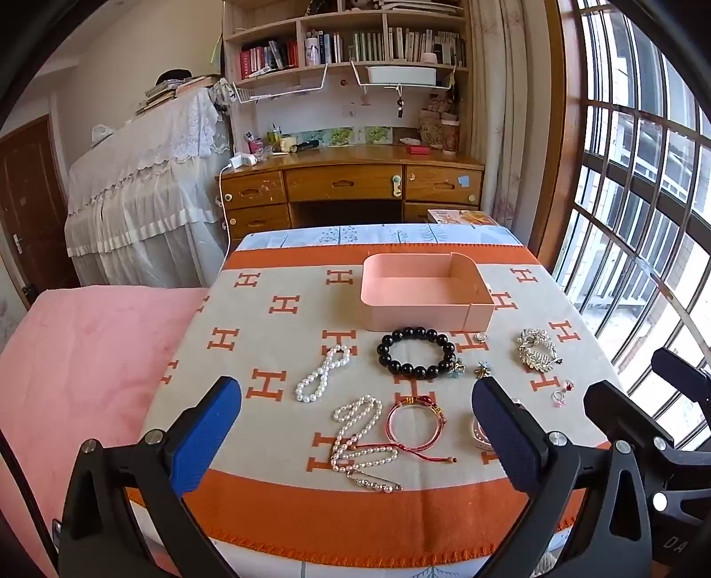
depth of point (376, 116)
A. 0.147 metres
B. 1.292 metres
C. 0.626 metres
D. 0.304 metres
B.
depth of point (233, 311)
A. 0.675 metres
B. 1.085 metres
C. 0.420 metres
C.
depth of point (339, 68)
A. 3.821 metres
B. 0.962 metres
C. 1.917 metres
B.
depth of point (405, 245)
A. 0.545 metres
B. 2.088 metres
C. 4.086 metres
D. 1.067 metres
A.
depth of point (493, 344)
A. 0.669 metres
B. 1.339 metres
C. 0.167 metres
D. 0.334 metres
D.
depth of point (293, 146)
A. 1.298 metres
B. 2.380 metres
A.
